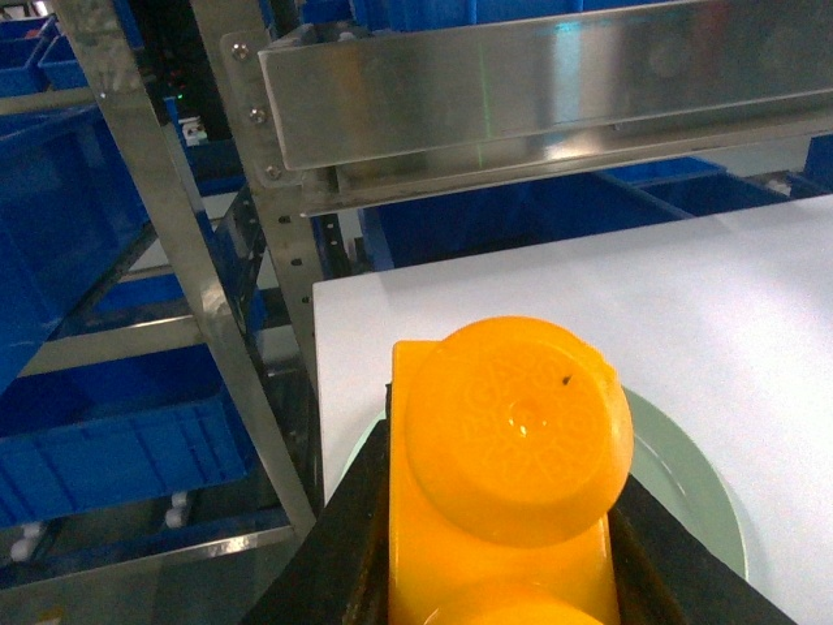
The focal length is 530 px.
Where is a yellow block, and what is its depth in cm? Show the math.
Position in the image: (513, 430)
Opposite edges: (391, 471), (626, 471)
Size in the image = 626 - 391 = 235 px
Actual size: about 3.1 cm
Depth = focal length * actual size / size in the image = 530 * 3.1 / 235 = 7.0 cm
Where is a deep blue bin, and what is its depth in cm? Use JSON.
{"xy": [70, 205], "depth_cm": 55.7}
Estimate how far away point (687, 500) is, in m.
0.257
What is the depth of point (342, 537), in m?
0.066
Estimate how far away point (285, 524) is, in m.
0.791
